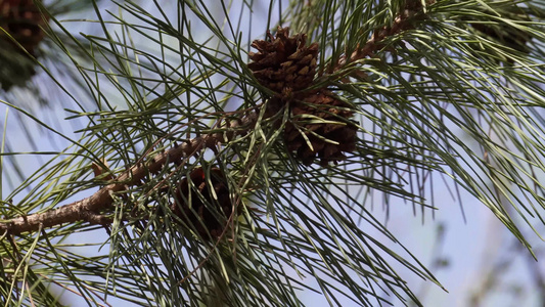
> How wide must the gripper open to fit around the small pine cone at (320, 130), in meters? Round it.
About 0.05 meters across.
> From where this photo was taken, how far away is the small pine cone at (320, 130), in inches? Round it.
29 inches or so.
